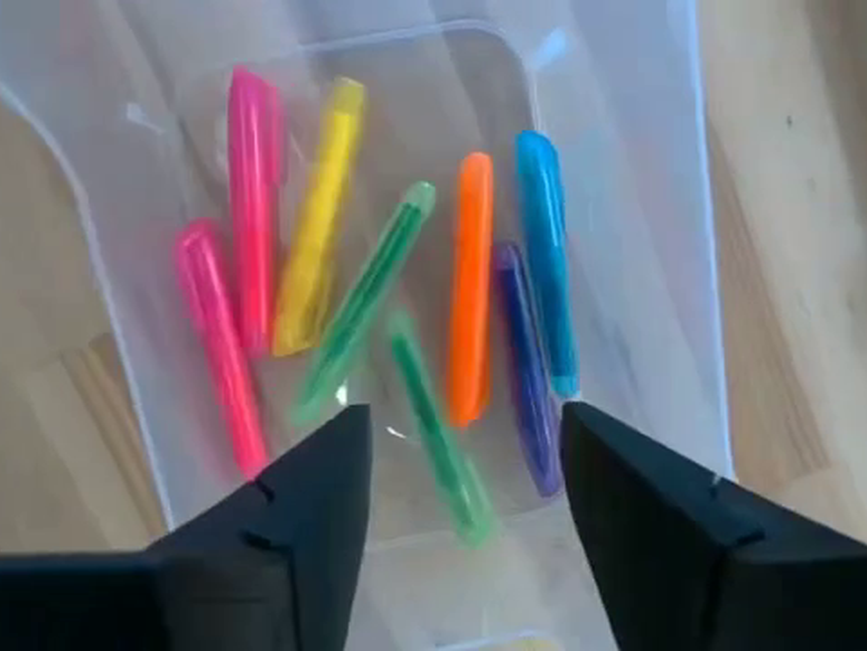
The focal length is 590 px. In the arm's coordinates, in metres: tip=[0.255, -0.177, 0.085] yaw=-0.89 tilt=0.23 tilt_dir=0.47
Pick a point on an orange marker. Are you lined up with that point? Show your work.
Orange marker: at (468, 367)
Where the gripper would land: (434, 344)
Offset right in the image ≈ 0.011 m
Offset up in the image ≈ -0.007 m
Image right, in the arm's axes = (cos(yaw), sin(yaw)) = (cos(-0.89), sin(-0.89)) = (0.629, -0.777)
Image up, in the arm's axes = (-sin(yaw), cos(yaw)) = (0.777, 0.629)
Move = offset right · image right + offset up · image up = 0.011 · (0.629, -0.777) + (-0.007) · (0.777, 0.629) = (0.001, -0.013) m
Target = tip + move = (0.255, -0.177) + (0.001, -0.013) = (0.256, -0.190) m
Length of the move = √(0.001² + (-0.013)²) = 0.013 m
Lined up (within 0.02 m)? 0.013 < 0.02, so yes
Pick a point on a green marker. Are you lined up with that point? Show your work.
Green marker: at (344, 335)
Where the gripper would land: (434, 344)
Offset right in the image ≈ -0.031 m
Offset up in the image ≈ 0.003 m
Image right, in the arm's axes = (cos(yaw), sin(yaw)) = (cos(-0.89), sin(-0.89)) = (0.629, -0.777)
Image up, in the arm's axes = (-sin(yaw), cos(yaw)) = (0.777, 0.629)
Move = offset right · image right + offset up · image up = -0.031 · (0.629, -0.777) + 0.003 · (0.777, 0.629) = (-0.017, 0.026) m
Target = tip + move = (0.255, -0.177) + (-0.017, 0.026) = (0.238, -0.151) m
Length of the move = √((-0.017)² + 0.026²) = 0.031 m
Lined up (within 0.02 m)? 0.031 ≥ 0.02, so no
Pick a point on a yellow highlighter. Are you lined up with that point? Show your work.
Yellow highlighter: at (307, 273)
Where the gripper would land: (434, 344)
Offset right in the image ≈ -0.042 m
Offset up in the image ≈ 0.025 m
Image right, in the arm's axes = (cos(yaw), sin(yaw)) = (cos(-0.89), sin(-0.89)) = (0.629, -0.777)
Image up, in the arm's axes = (-sin(yaw), cos(yaw)) = (0.777, 0.629)
Move = offset right · image right + offset up · image up = -0.042 · (0.629, -0.777) + 0.025 · (0.777, 0.629) = (-0.007, 0.048) m
Target = tip + move = (0.255, -0.177) + (-0.007, 0.048) = (0.248, -0.129) m
Length of the move = √((-0.007)² + 0.048²) = 0.049 m
Lined up (within 0.02 m)? 0.049 ≥ 0.02, so no
